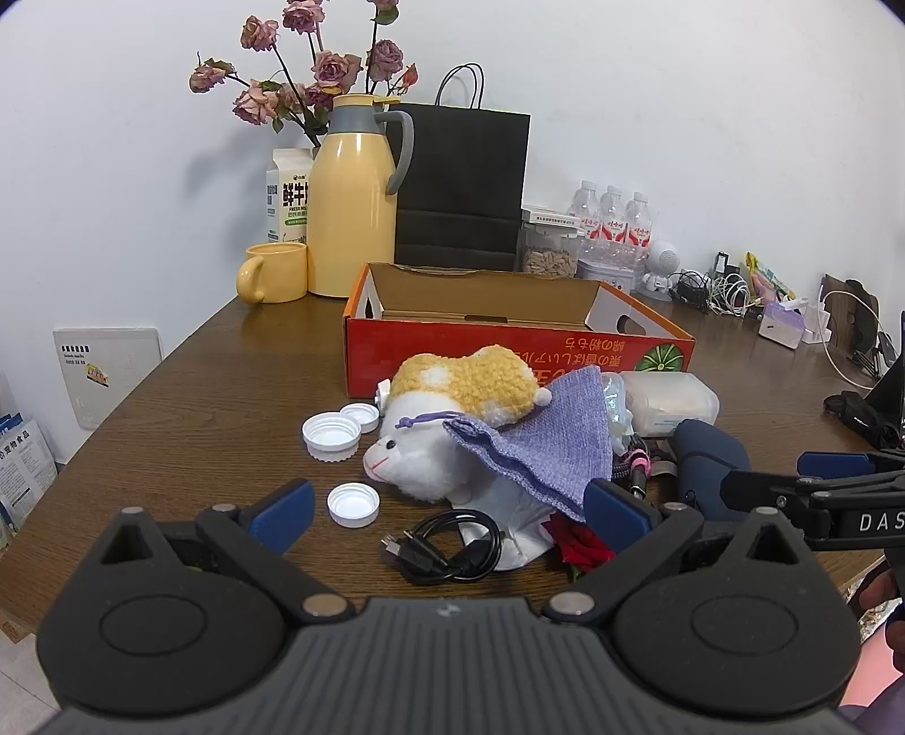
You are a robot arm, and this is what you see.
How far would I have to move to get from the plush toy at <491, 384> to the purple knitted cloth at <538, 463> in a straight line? 82 millimeters.
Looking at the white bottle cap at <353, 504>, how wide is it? 30 millimeters.
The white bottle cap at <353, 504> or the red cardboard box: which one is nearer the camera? The white bottle cap.
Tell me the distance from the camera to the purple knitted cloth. 206 millimeters.
